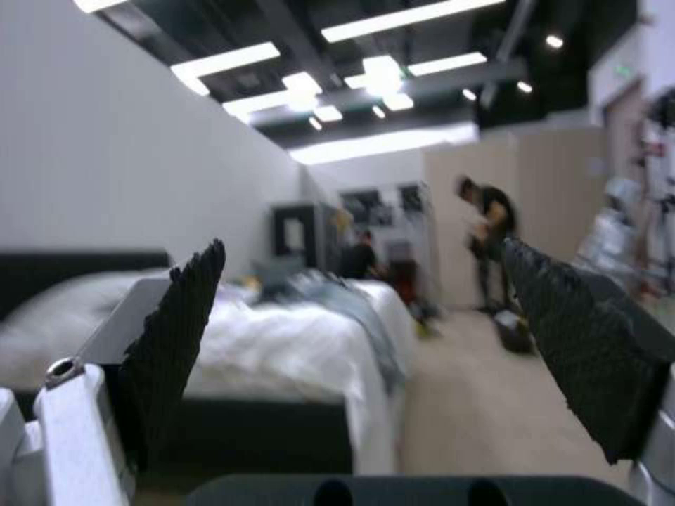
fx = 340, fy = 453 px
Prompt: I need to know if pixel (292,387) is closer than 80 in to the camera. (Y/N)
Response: Y.

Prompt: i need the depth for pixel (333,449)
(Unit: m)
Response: 1.201 m.

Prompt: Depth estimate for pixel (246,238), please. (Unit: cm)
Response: 451.6 cm.

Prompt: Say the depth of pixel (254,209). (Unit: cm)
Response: 479.3 cm.

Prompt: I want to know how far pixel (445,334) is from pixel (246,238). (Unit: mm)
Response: 2631 mm.

